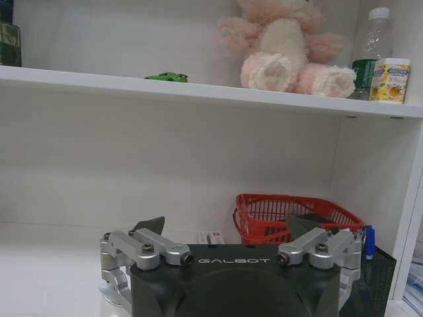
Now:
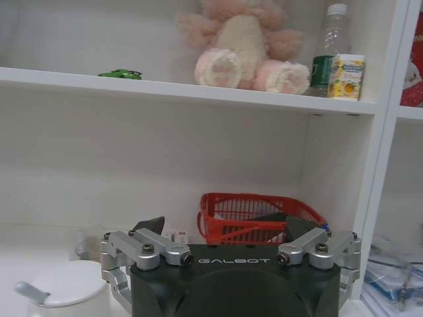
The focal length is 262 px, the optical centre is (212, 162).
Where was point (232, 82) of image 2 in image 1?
[281, 85]
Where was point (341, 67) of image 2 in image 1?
[387, 71]
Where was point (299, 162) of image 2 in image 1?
[330, 163]
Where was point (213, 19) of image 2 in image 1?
[254, 23]
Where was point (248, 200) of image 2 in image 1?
[279, 201]
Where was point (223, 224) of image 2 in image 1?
[266, 225]
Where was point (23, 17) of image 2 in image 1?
[63, 20]
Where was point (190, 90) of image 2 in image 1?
[245, 93]
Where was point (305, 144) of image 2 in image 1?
[336, 146]
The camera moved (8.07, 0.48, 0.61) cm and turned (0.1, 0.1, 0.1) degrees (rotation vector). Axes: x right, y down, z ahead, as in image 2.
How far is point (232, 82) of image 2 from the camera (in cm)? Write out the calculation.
In image 1: (281, 85)
Lens distortion: small
Corrected for the turn = (281, 85) rotated by (-0.1, -0.1, -0.1) degrees = (280, 85)
Shift in x = 280 − 232 = 48 px
Pixels from centre = 280 − 212 = 68 px
Depth = (focal length × move right − pixels from centre × move ahead) / shift = (262 × 8.07 − 68 × 0.61) / 48 = (2114.34 − 41.48) / 48 = 2072.86 / 48 = 43.2 cm
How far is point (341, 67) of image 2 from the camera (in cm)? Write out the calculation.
In image 1: (387, 71)
Lens distortion: small
Corrected for the turn = (387, 71) rotated by (-0.1, -0.1, -0.1) degrees = (386, 71)
Shift in x = 386 − 341 = 45 px
Pixels from centre = 386 − 212 = 174 px
Depth = (focal length × move right − pixels from centre × move ahead) / shift = (262 × 8.07 − 174 × 0.61) / 45 = (2114.34 − 106.14) / 45 = 2008.2 / 45 = 44.6 cm
